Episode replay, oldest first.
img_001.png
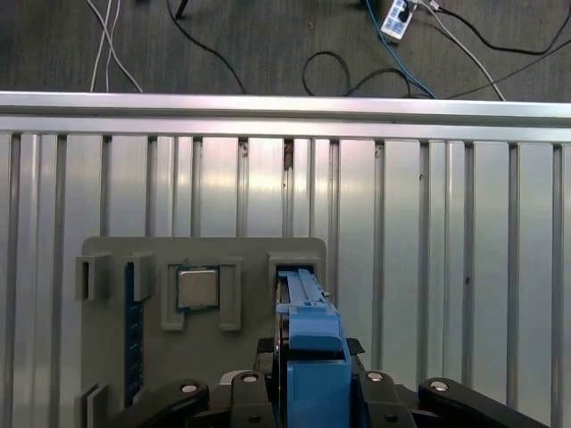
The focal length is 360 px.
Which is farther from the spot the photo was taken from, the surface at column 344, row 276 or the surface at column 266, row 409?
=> surface at column 344, row 276
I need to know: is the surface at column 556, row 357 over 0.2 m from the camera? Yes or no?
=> yes
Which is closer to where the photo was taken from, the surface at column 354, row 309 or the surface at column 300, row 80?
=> surface at column 354, row 309
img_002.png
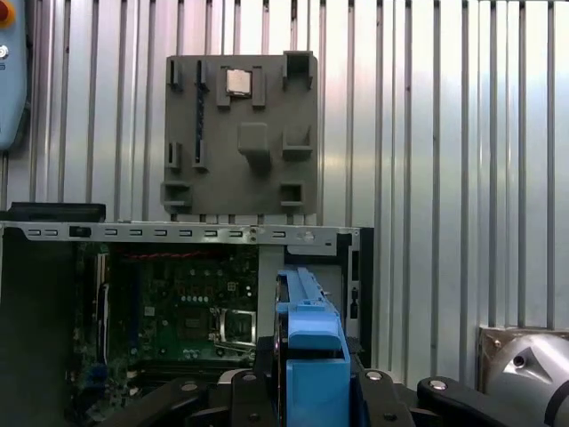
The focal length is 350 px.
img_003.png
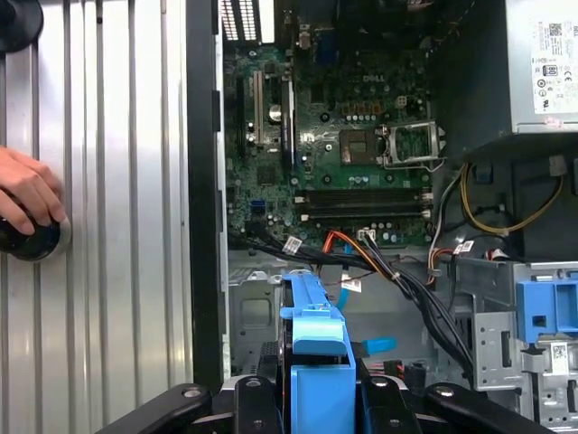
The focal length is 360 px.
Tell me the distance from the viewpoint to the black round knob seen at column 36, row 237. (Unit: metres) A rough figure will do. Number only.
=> 0.39
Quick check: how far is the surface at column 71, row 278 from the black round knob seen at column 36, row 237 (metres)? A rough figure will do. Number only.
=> 0.07
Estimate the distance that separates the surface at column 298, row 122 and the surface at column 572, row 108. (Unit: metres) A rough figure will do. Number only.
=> 0.26
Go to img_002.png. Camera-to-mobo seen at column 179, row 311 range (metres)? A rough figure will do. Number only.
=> 0.46
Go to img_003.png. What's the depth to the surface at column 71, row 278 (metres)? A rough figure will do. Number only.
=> 0.43
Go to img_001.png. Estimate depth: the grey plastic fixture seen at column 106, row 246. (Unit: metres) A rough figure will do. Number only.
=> 0.30
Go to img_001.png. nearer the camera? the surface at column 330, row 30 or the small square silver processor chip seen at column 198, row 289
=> small square silver processor chip seen at column 198, row 289
